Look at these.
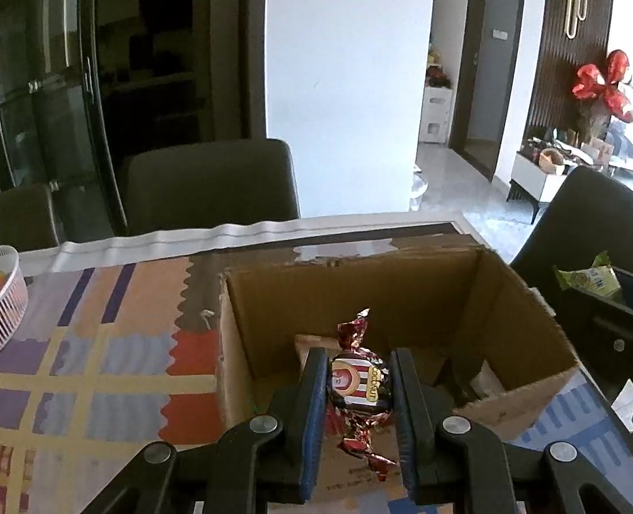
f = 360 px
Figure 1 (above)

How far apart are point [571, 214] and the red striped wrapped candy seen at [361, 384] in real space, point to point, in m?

0.77 m.

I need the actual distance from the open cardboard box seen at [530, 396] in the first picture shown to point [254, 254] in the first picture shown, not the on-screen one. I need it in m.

0.44 m.

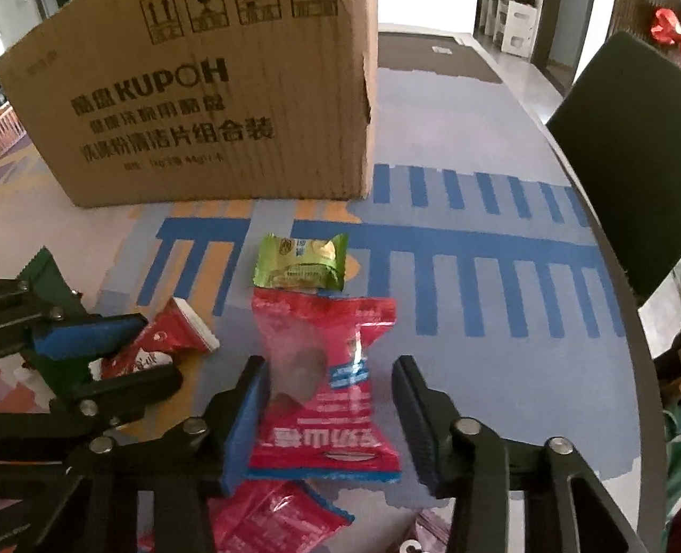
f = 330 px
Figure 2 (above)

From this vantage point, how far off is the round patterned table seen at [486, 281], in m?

0.15 m.

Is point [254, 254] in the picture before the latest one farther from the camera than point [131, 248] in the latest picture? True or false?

True.

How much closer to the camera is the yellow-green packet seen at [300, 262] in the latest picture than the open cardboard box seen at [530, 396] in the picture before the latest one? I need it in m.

0.03 m.

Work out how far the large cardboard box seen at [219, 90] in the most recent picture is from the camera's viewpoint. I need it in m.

0.12 m.

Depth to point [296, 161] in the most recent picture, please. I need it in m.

0.16 m.

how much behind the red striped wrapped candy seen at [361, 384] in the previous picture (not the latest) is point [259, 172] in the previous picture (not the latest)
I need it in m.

0.59 m.

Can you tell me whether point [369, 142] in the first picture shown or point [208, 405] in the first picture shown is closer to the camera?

Point [208, 405] in the first picture shown.

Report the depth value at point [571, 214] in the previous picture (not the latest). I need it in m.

0.63 m.

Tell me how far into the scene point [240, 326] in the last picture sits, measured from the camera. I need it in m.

0.14 m.

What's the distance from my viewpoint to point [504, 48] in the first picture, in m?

2.47 m.

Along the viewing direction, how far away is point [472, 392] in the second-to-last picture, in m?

0.27 m.

